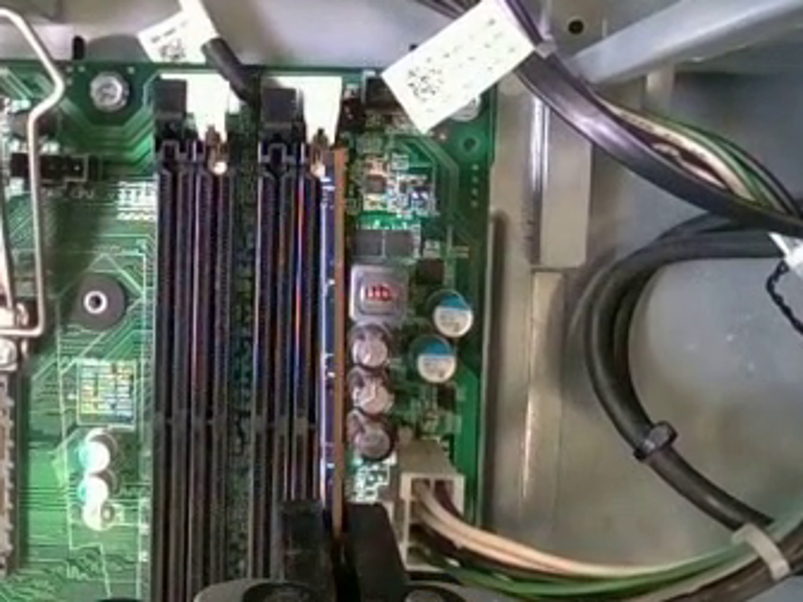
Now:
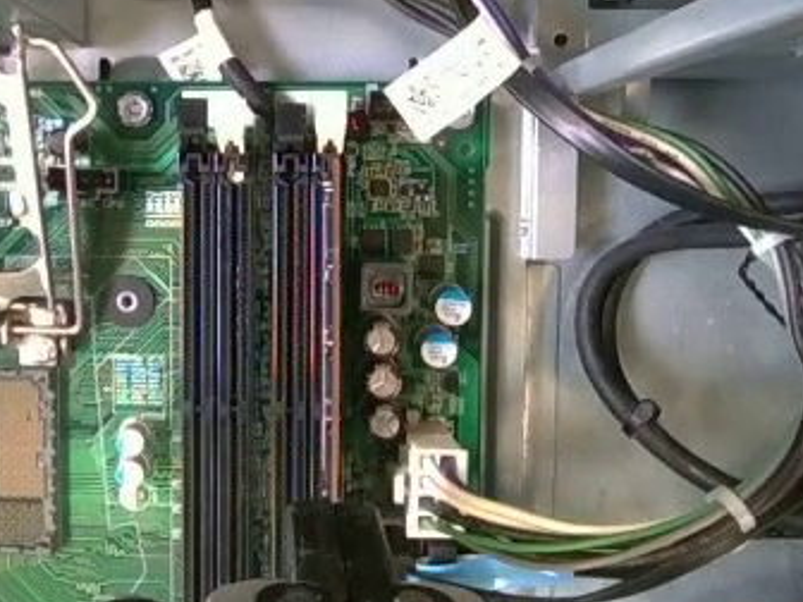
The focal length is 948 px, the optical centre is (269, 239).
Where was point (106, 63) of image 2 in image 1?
[80, 41]
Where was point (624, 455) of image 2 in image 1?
[636, 483]
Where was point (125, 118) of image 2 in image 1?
[98, 101]
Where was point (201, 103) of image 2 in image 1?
[180, 86]
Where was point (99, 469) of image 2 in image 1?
[61, 484]
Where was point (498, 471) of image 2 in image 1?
[496, 500]
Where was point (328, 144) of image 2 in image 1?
[319, 134]
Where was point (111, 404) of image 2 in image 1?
[75, 414]
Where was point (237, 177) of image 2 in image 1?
[219, 168]
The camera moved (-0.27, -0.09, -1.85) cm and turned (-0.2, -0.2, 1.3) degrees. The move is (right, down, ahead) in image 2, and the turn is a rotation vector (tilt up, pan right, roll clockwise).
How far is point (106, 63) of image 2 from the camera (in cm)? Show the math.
In image 1: (80, 41)
Lens distortion: small
Corrected for the turn = (80, 41) rotated by (0.2, 0.2, -1.3) degrees = (79, 42)
Disparity in x = 79 - 106 = -27 px
Pixels from centre = 79 - 269 = -190 px
Depth = (focal length * move right - pixels from centre * move ahead) / disparity = (948 * (-0.27) - (-190) * (-1.85)) / (-27) = (-255.96 - 351.5) / (-27) = -607.46 / (-27) = 22.5 cm
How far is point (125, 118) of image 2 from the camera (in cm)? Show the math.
In image 1: (98, 101)
Lens distortion: small
Corrected for the turn = (98, 101) rotated by (0.2, 0.2, -1.3) degrees = (98, 102)
Disparity in x = 98 - 125 = -27 px
Pixels from centre = 98 - 269 = -171 px
Depth = (focal length * move right - pixels from centre * move ahead) / disparity = (948 * (-0.27) - (-171) * (-1.85)) / (-27) = (-255.96 - 316.35) / (-27) = -572.31 / (-27) = 21.2 cm
